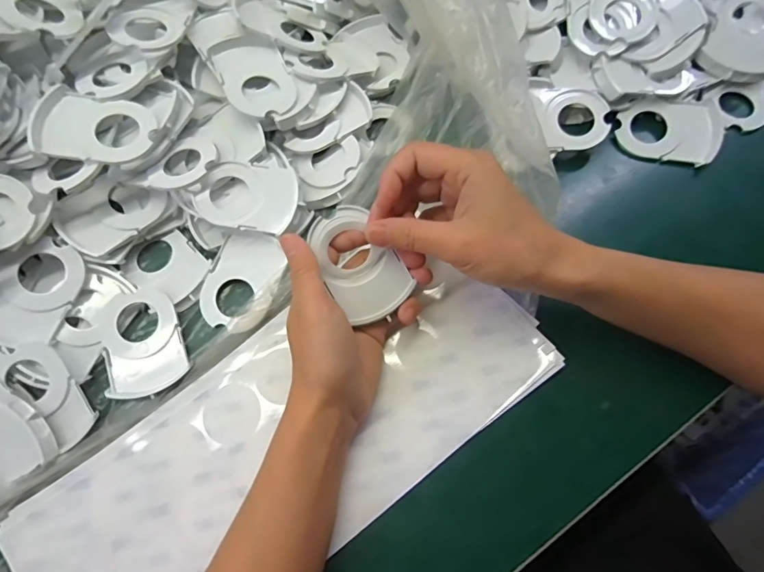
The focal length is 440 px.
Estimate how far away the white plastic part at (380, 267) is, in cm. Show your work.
Opposite edges: (320, 217), (386, 316)
Physical size ≈ 7.9 cm
Size in pixels = sqrt((386 - 320)^2 + (316 - 217)^2) = 119 px
Depth = focal length * physical size / size in pixels = 440 * 7.9 / 119 = 29.2 cm
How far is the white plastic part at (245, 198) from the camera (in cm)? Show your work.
Opposite edges: (191, 196), (296, 207)
Physical size ≈ 8.1 cm
Size in pixels = sqrt((296 - 191)^2 + (207 - 196)^2) = 106 px
Depth = focal length * physical size / size in pixels = 440 * 8.1 / 106 = 33.6 cm
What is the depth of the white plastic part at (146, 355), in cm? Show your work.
Opposite edges: (144, 288), (144, 397)
Physical size ≈ 8.0 cm
Size in pixels = 397 - 288 = 109 px
Depth = focal length * physical size / size in pixels = 440 * 8.0 / 109 = 32.3 cm
